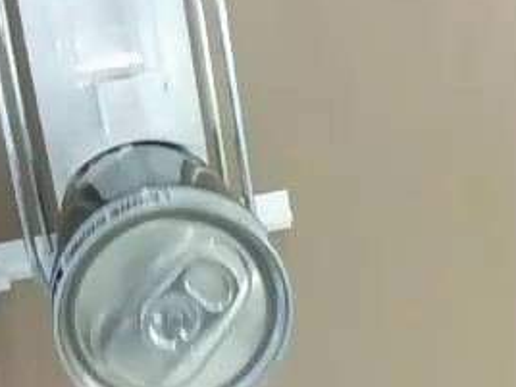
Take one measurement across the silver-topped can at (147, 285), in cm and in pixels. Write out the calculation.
True size ≈ 5.2 cm
Edge pixels: (52, 285), (287, 285)
Size in pixels = 287 - 52 = 235 px
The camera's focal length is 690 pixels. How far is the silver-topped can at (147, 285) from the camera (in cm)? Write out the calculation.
Depth = focal length × true size / size in pixels = 690 × 5.2 / 235 = 15.3 cm
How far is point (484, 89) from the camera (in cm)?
30.2
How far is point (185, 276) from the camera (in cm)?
15.0
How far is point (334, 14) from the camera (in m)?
0.282
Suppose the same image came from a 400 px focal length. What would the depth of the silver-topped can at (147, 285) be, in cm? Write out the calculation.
Depth = focal length × true size / size in pixels = 400 × 5.2 / 235 = 8.9 cm
